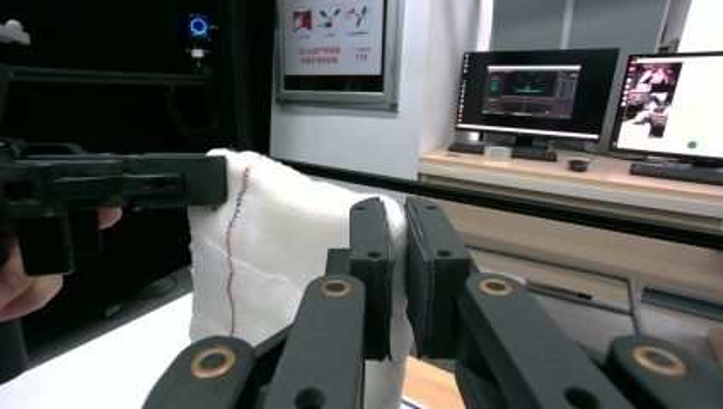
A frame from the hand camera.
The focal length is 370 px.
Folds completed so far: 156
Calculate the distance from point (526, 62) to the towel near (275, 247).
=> 5.6 ft
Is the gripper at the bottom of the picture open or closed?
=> It is closed on the cloth.
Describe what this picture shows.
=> A black gripper pinches a white cloth that another black gripper also holds on the left, with a desk and two computer monitors in the background.
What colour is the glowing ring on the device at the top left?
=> Blue
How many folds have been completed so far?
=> 156 folds have been completed so far.
